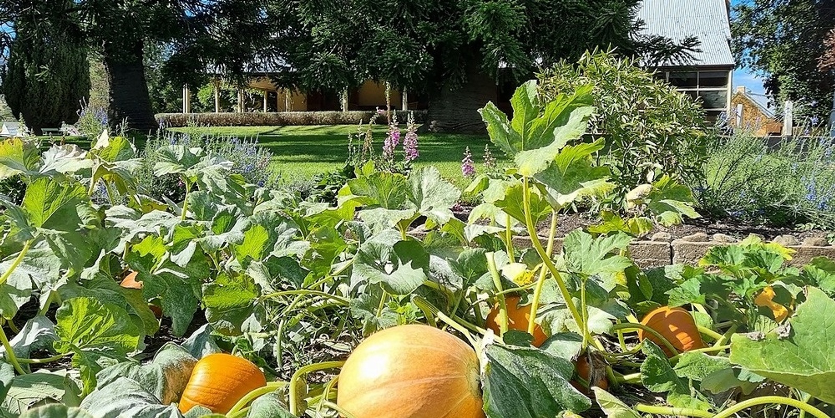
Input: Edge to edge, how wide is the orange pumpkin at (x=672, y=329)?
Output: 22 centimetres
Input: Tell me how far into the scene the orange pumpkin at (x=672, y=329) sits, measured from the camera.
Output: 277 centimetres
